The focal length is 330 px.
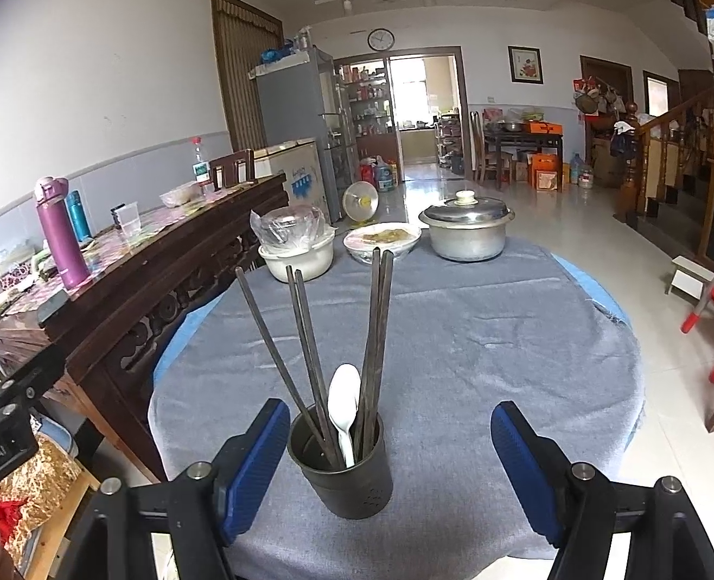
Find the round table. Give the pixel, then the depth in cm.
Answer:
[491,344], 45.3 cm

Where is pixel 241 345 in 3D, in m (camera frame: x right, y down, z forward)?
(-0.208, 0.095, 0.565)

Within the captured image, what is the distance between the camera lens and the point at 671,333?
1.074 metres

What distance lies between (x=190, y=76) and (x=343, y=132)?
205.2 centimetres

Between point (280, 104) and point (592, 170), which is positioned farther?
point (592, 170)

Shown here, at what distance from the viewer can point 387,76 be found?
4.064 metres

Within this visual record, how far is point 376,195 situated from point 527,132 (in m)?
2.230

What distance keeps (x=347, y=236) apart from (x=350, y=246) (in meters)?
0.074

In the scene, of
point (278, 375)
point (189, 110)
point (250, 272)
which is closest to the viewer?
point (278, 375)

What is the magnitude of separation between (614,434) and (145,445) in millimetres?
761

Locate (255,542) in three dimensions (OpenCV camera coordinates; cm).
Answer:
(-10.8, 24.6, 25.1)

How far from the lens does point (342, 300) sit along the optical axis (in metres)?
0.643

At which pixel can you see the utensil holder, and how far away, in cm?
(347,474), 22.0 cm

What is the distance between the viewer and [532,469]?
0.070 metres

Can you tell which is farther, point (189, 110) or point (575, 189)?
point (575, 189)

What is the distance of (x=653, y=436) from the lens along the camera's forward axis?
70.8 centimetres

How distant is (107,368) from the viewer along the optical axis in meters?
0.453

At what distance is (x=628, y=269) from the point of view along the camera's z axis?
165.8 cm

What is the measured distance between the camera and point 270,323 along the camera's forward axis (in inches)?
24.06
